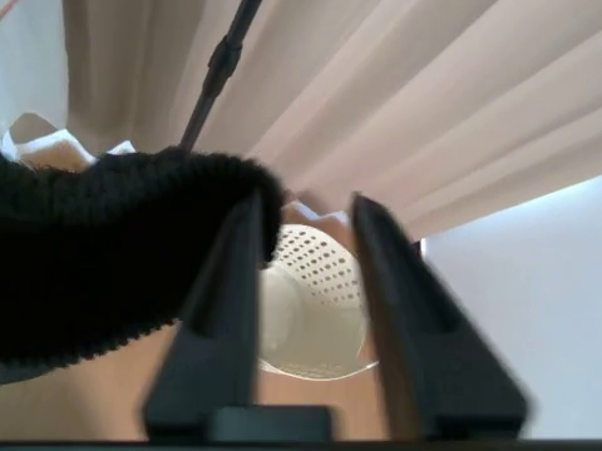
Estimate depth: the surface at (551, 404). Roughly 97.4 cm from the viewpoint.
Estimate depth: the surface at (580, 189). Roughly 104.6 cm from the viewpoint.
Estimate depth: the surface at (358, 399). Roughly 135.1 cm from the viewpoint.
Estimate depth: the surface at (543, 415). Roughly 98.9 cm from the viewpoint.
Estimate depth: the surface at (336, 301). Roughly 119.5 cm from the viewpoint.
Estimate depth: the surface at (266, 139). Roughly 108.3 cm from the viewpoint.
